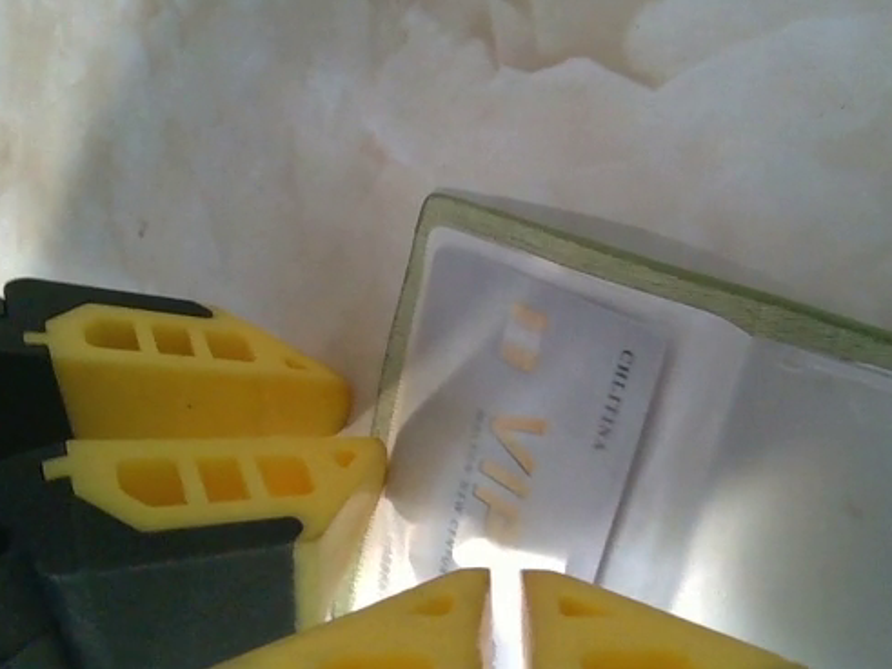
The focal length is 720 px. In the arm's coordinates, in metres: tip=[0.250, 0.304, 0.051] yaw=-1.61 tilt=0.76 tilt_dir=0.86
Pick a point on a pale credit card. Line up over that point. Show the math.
Pale credit card: at (551, 428)
Where the gripper would land: (634, 538)
Offset right in the image ≈ -0.017 m
Offset up in the image ≈ 0.018 m
Image right, in the arm's axes = (cos(yaw), sin(yaw)) = (cos(-1.61), sin(-1.61)) = (-0.039, -0.999)
Image up, in the arm's axes = (-sin(yaw), cos(yaw)) = (0.999, -0.039)
Move = offset right * image right + offset up * image up = -0.017 * (-0.039, -0.999) + 0.018 * (0.999, -0.039) = (0.019, 0.016) m
New position = tip + move = (0.250, 0.304) + (0.019, 0.016) = (0.269, 0.320) m
Distance to move = sqrt(0.019^2 + 0.016^2) = 0.025 m
Lined up before moving (within 0.02 m)? 0.025 >= 0.02, so no
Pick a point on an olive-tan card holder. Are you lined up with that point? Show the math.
Olive-tan card holder: at (649, 279)
Where the gripper would land: (634, 538)
Offset right in the image ≈ 0.001 m
Offset up in the image ≈ 0.045 m
Image right, in the arm's axes = (cos(yaw), sin(yaw)) = (cos(-1.61), sin(-1.61)) = (-0.039, -0.999)
Image up, in the arm's axes = (-sin(yaw), cos(yaw)) = (0.999, -0.039)
Move = offset right * image right + offset up * image up = 0.001 * (-0.039, -0.999) + 0.045 * (0.999, -0.039) = (0.045, -0.003) m
New position = tip + move = (0.250, 0.304) + (0.045, -0.003) = (0.295, 0.301) m
Distance to move = sqrt(0.045^2 + (-0.003)^2) = 0.045 m
Lined up (within 0.02 m)? 0.045 >= 0.02, so no
